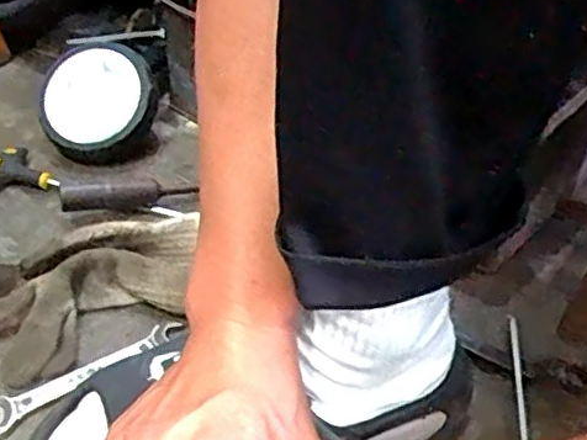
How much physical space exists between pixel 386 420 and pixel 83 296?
235 millimetres

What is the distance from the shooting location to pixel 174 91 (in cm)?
71.7

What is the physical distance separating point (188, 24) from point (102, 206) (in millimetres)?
204

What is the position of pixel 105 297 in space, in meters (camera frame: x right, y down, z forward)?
(-0.137, 0.057, 0.535)

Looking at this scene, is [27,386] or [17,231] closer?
[27,386]

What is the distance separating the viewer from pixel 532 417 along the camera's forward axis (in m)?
0.476

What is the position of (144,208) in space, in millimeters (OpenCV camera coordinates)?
(-125, -10, 625)

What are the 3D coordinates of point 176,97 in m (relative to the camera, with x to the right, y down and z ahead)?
(-0.113, -0.118, 0.719)

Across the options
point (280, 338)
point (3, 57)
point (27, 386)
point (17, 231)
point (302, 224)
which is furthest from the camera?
point (3, 57)

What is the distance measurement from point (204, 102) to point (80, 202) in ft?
0.868

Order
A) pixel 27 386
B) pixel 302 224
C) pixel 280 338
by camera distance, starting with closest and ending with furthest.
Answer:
1. pixel 302 224
2. pixel 280 338
3. pixel 27 386

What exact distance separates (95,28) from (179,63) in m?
0.231

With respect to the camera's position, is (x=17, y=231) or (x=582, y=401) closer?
(x=582, y=401)

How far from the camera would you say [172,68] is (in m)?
0.712

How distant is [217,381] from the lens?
316mm

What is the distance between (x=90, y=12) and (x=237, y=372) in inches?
25.93

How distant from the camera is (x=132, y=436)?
0.305m

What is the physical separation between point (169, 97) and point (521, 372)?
407 mm

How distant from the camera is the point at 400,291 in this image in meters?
0.293

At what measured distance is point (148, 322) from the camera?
52.5 cm

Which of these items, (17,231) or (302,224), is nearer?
(302,224)

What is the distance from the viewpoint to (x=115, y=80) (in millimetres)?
662

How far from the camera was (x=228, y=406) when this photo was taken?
30.6cm
